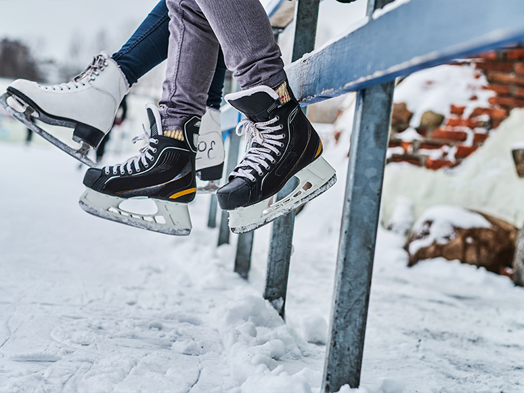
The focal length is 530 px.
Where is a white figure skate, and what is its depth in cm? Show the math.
Pixel: (210, 151)
Opposite edges: (208, 193), (211, 108)
Span in pixels = sqrt((211 - 208)**2 + (193 - 108)**2) = 85 px
Physical span ~ 23.2 cm
Distance from the camera = focal length * physical span / span in pixels = 530 * 23.2 / 85 = 144.7 cm
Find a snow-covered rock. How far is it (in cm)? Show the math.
Pixel: (462, 238)
Opposite edges: (411, 231), (514, 243)
Span in pixels = sqrt((514 - 411)**2 + (243 - 231)**2) = 104 px
Physical span ~ 49.6 cm
Distance from the camera = focal length * physical span / span in pixels = 530 * 49.6 / 104 = 252.8 cm
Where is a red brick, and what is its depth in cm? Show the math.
Pixel: (449, 134)
Opposite edges: (431, 132), (467, 136)
Span in pixels = sqrt((467 - 431)**2 + (136 - 132)**2) = 36 px
Physical span ~ 20.5 cm
Distance from the camera = focal length * physical span / span in pixels = 530 * 20.5 / 36 = 301.8 cm
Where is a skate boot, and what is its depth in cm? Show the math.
Pixel: (273, 159)
Opposite edges: (260, 226), (284, 82)
Span in pixels = sqrt((284 - 260)**2 + (226 - 82)**2) = 146 px
Physical span ~ 29.9 cm
Distance from the camera = focal length * physical span / span in pixels = 530 * 29.9 / 146 = 108.5 cm
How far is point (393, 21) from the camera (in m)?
0.86
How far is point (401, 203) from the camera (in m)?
2.97
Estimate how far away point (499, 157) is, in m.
2.87
